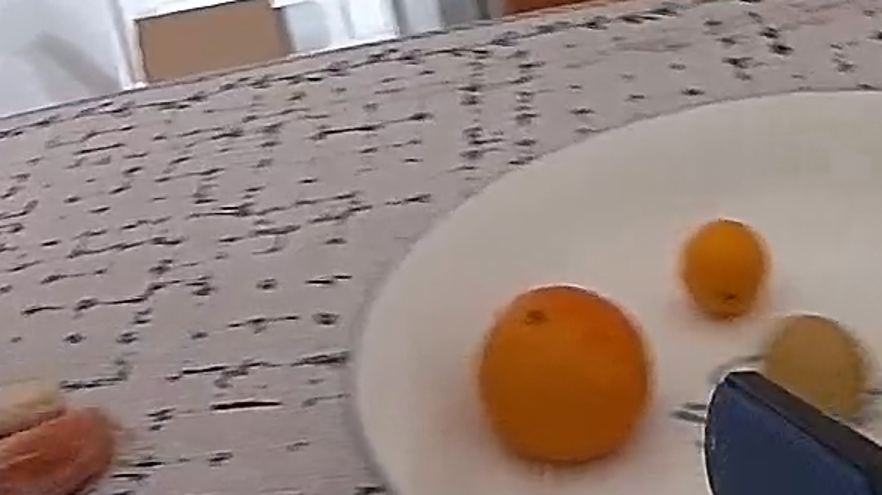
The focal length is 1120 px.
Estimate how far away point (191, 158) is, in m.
0.494
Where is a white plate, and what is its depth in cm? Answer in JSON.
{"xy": [864, 197], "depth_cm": 29.4}
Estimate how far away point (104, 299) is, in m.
0.384
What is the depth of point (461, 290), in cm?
29.0
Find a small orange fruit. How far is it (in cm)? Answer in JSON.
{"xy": [564, 366], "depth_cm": 23.9}
